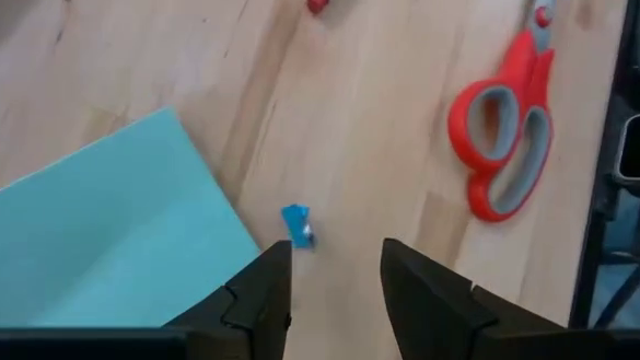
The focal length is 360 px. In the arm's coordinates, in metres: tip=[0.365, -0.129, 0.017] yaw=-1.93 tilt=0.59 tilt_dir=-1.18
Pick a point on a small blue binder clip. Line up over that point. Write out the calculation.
Small blue binder clip: at (299, 228)
Where the gripper would land: (304, 249)
Error right in the picture ≈ -0.003 m
Error up in the picture ≈ 0.008 m
Picture right, in the arm's axes = (cos(yaw), sin(yaw)) = (cos(-1.93), sin(-1.93)) = (-0.352, -0.936)
Picture up, in the arm's axes = (-sin(yaw), cos(yaw)) = (0.936, -0.352)
Move = error right * picture right + error up * picture up = -0.003 * (-0.352, -0.936) + 0.008 * (0.936, -0.352) = (0.009, 0.000) m
New position = tip + move = (0.365, -0.129) + (0.009, 0.000) = (0.374, -0.129) m
Distance to move = sqrt(0.009^2 + 0.000^2) = 0.009 m
Already lined up (within 0.02 m)? 0.009 < 0.02, so yes
